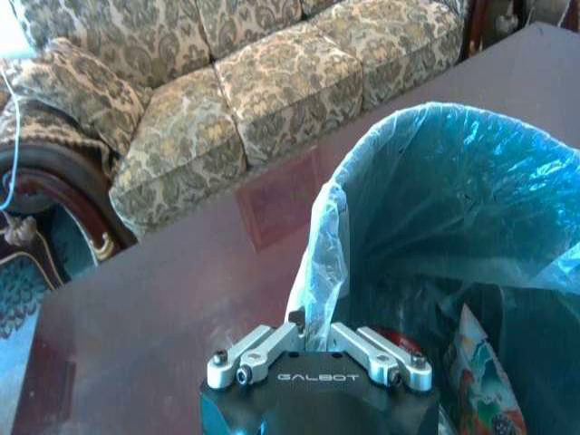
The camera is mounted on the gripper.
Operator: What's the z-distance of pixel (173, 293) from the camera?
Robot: Roughly 660 mm
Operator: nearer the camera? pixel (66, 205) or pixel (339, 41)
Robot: Pixel (66, 205)
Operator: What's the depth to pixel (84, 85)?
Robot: Roughly 1085 mm
